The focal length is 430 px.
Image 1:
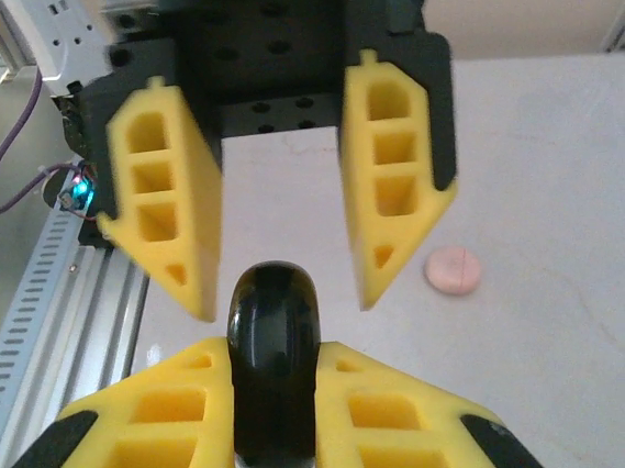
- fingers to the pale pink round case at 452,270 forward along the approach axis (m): 0.27
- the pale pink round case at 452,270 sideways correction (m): right: 0.16
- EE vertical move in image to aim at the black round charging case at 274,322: up
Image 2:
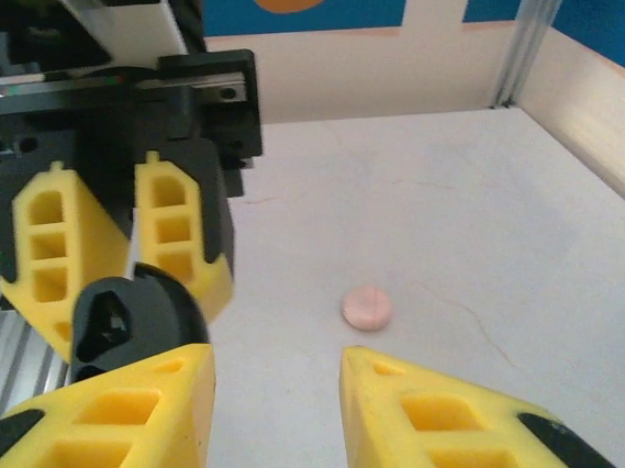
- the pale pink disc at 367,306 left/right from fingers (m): right: 0.09
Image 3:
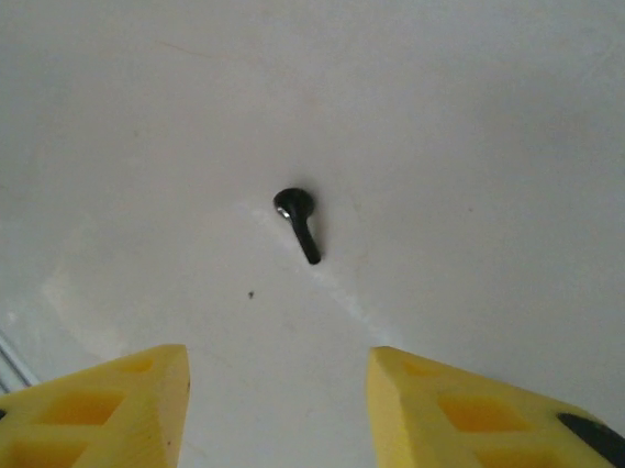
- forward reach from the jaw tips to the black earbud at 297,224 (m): 0.08
